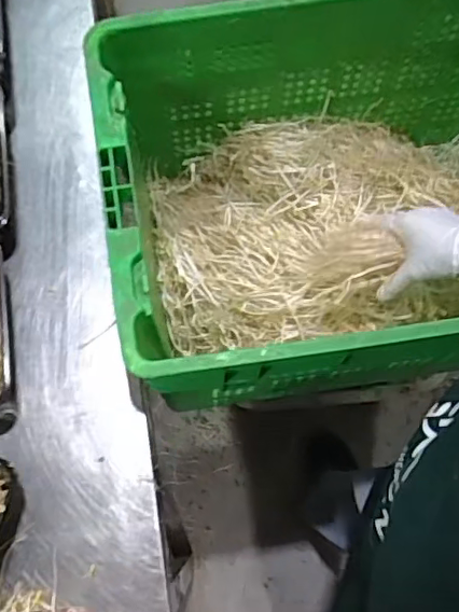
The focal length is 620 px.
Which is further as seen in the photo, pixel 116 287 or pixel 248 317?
pixel 248 317

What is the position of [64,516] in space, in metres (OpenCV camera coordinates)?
(-0.174, 0.222, 0.622)

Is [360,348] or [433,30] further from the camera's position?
[433,30]

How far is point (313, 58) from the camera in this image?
2.658 ft

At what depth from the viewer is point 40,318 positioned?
685mm

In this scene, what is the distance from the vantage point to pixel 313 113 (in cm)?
88.6

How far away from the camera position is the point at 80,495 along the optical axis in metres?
0.63

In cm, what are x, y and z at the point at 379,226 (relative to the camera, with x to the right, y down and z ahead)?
(16.9, -8.5, 73.1)

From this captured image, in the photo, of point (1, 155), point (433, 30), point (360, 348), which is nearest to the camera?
point (360, 348)

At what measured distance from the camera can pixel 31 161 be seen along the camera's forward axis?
745 millimetres

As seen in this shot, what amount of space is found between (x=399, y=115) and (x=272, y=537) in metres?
0.91

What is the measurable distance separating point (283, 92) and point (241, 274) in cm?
24.2

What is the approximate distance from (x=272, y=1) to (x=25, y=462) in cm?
55.9

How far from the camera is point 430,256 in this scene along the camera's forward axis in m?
0.70

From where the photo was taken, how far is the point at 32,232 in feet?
2.37

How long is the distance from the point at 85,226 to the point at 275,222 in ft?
0.82

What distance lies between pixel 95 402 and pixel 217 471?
815mm

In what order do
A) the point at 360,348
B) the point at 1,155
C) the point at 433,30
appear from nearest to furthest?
the point at 360,348 → the point at 1,155 → the point at 433,30

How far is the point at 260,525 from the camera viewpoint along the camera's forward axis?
4.489 feet

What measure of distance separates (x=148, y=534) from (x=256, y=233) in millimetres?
413

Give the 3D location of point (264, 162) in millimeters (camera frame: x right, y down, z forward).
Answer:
(45, -185, 869)

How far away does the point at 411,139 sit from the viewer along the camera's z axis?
96.8cm
